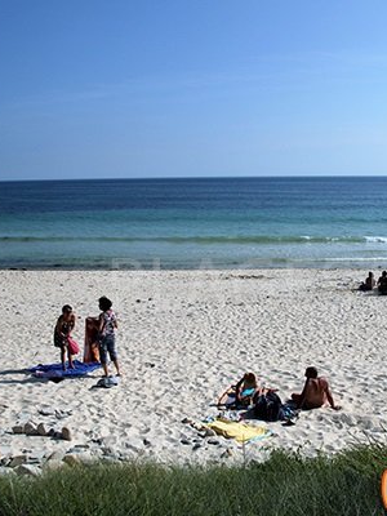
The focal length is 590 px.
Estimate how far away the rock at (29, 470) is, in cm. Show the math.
Edge pixels: (14, 468), (42, 471)
Real span ~ 25.9 cm
Span in the image = sqrt((42 - 14)**2 + (471 - 468)**2) = 28 px
Distance from the camera = focal length * real span / span in the image = 590 * 25.9 / 28 = 545.8 cm
